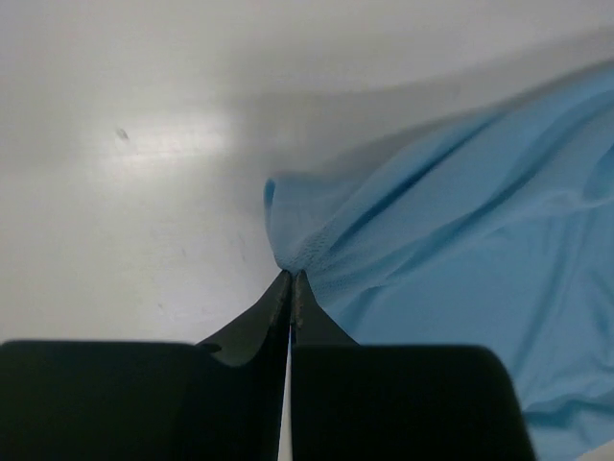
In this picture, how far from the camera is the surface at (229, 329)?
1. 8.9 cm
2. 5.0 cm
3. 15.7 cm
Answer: 1. 8.9 cm
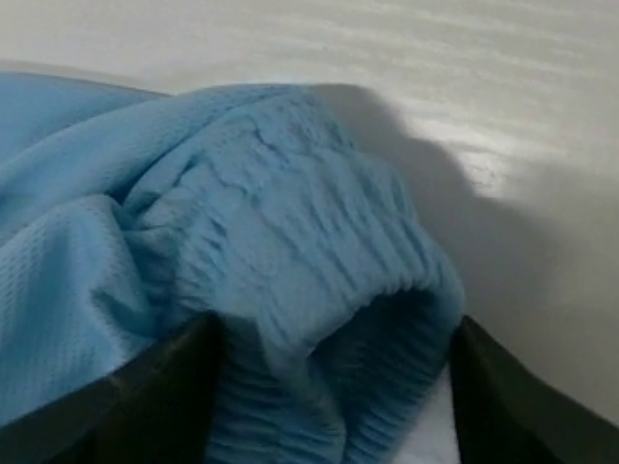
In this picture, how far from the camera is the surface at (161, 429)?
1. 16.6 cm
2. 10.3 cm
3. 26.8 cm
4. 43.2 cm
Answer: 2. 10.3 cm
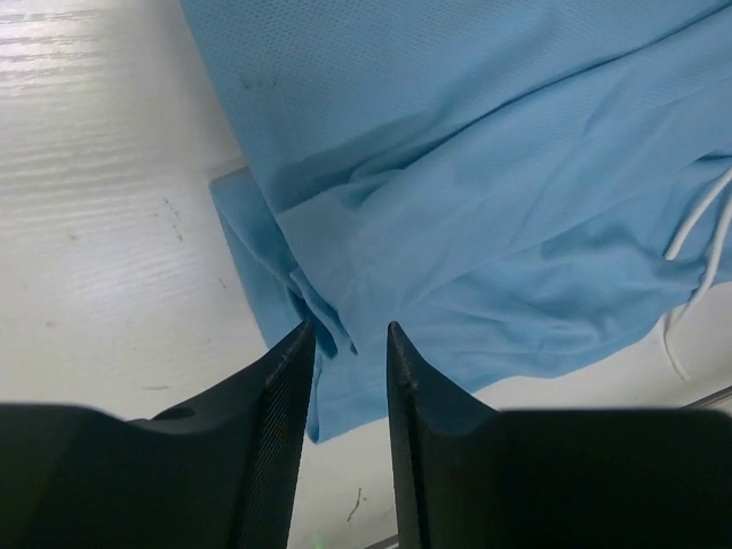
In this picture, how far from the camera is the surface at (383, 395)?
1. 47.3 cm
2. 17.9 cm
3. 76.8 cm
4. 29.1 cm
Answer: 4. 29.1 cm
